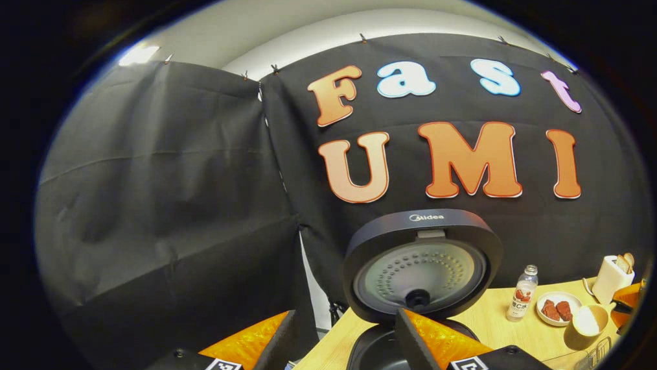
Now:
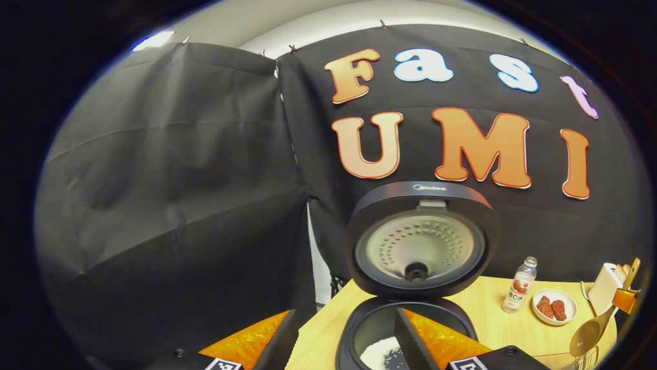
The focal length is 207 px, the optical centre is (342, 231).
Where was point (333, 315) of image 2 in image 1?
[336, 342]
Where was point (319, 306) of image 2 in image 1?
[320, 331]
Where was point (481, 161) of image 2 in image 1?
[470, 175]
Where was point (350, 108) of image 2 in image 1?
[335, 130]
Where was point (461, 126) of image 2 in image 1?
[448, 140]
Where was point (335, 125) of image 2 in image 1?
[321, 150]
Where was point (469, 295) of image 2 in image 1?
[472, 311]
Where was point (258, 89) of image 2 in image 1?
[242, 114]
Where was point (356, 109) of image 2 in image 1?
[341, 131]
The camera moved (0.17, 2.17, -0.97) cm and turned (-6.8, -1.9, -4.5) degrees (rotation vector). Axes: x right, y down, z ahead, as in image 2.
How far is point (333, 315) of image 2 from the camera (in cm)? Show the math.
Match in image 1: (336, 342)
Lens distortion: too large to triangulate
Depth ≈ 56.8 cm
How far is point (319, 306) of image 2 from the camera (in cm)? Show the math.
Match in image 1: (320, 331)
Lens distortion: too large to triangulate
Depth ≈ 152.0 cm
